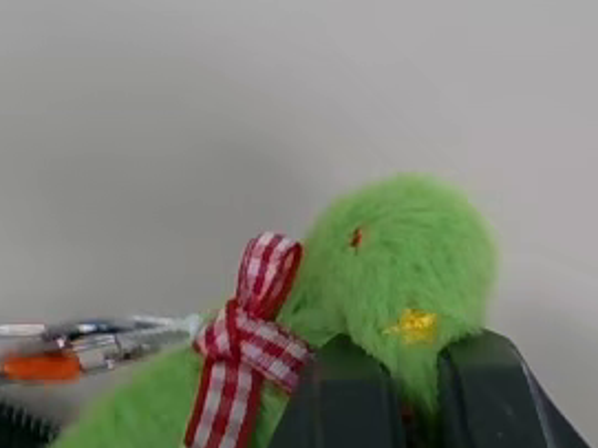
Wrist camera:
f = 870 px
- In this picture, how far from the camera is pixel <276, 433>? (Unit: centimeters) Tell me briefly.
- It's roughly 8 cm from the lens.
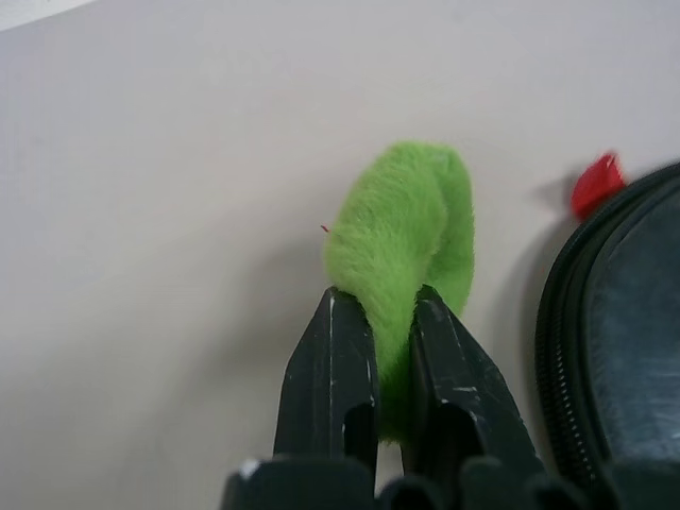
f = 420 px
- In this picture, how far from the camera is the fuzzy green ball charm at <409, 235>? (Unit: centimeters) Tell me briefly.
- It's roughly 8 cm from the lens.
